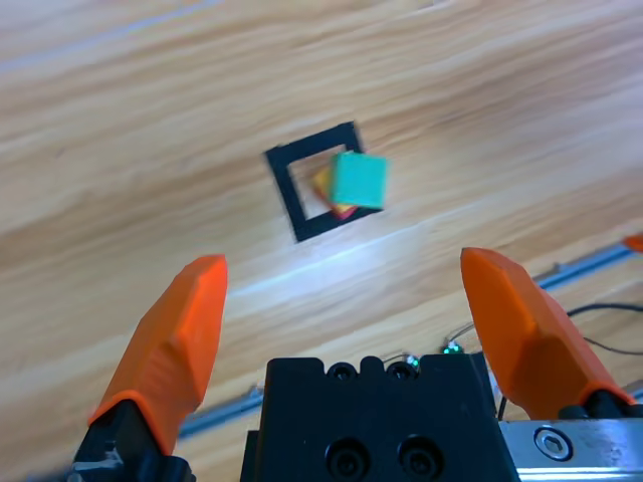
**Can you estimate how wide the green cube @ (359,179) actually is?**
4.3 cm

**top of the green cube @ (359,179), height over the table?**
11.8 cm

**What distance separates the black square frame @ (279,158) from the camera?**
41.6 cm

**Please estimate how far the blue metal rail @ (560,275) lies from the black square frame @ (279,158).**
35.8 cm

